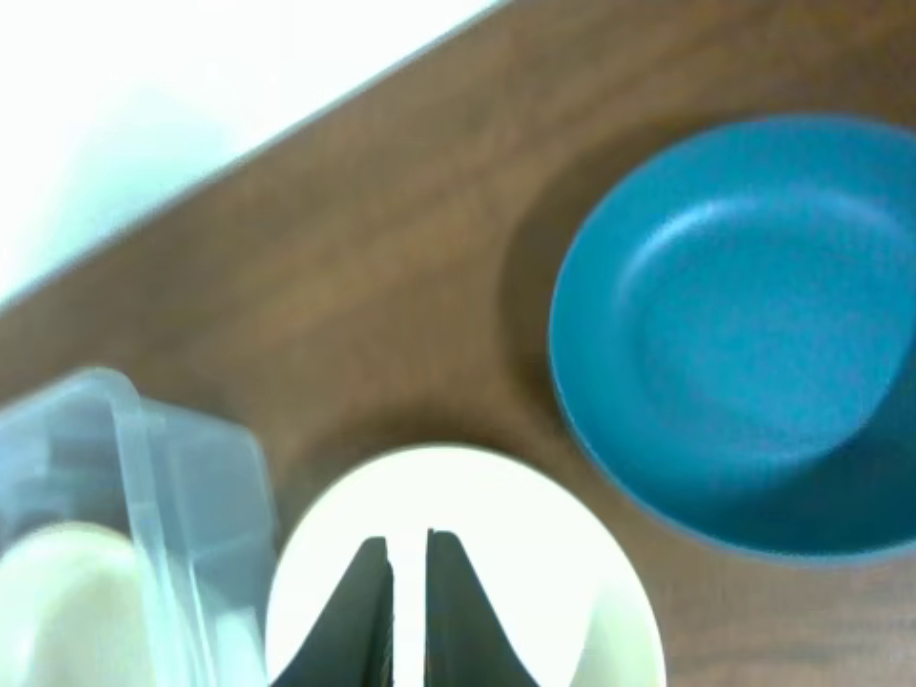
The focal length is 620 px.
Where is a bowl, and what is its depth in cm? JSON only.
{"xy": [779, 315], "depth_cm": 31.9}
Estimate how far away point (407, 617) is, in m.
0.342
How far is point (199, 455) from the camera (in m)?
0.354
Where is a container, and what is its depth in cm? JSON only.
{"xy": [42, 478], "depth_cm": 40.3}
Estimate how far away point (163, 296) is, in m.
0.468
